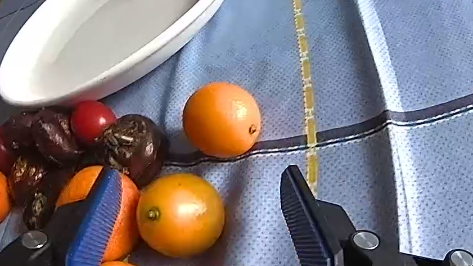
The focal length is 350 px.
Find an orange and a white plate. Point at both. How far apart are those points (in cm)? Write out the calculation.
Orange: pixel (180, 213), depth ≈ 13.1 cm
White plate: pixel (87, 39), depth ≈ 31.7 cm
Difference in the image plane ≈ 13.8 cm
Depth difference = 31.7 − 13.1 = 18.6 cm
Distance = √(difference in the image plane² + depth difference²) = √(13.8² + 18.6²) = 23.2 cm
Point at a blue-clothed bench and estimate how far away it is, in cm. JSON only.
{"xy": [453, 39], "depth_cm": 15.0}
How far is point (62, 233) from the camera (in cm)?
7.9
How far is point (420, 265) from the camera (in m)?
0.066
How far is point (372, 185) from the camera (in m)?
0.128
